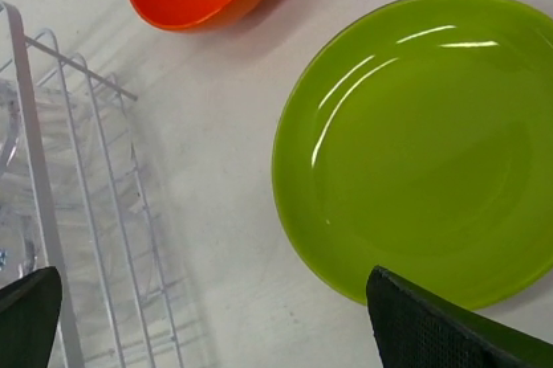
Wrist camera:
(1) To grab the green plate at 443,142, should the gripper move toward the right or left side of the image?
1) left
2) right
Solution: 2)
(2) To shove the green plate at 443,142 toward the middle of the image, which side of it do you press on, left or right?
1) left
2) right
Solution: 2)
